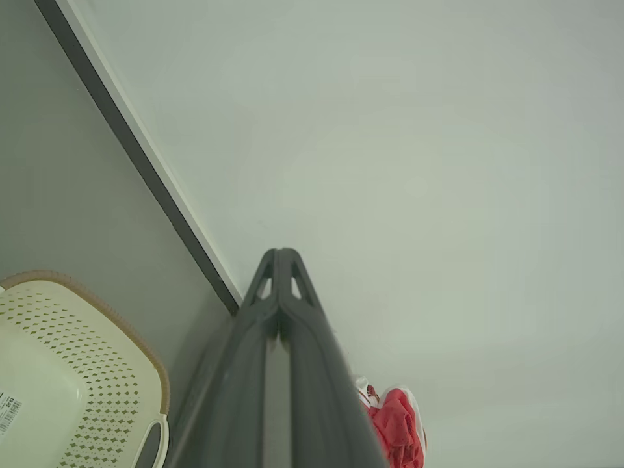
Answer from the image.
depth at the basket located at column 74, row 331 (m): 0.374
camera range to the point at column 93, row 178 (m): 0.566
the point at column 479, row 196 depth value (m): 0.671
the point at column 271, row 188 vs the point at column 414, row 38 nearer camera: point at column 414, row 38
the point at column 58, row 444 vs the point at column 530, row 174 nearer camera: point at column 58, row 444
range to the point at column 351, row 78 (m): 0.552
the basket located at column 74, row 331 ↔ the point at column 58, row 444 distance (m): 0.189
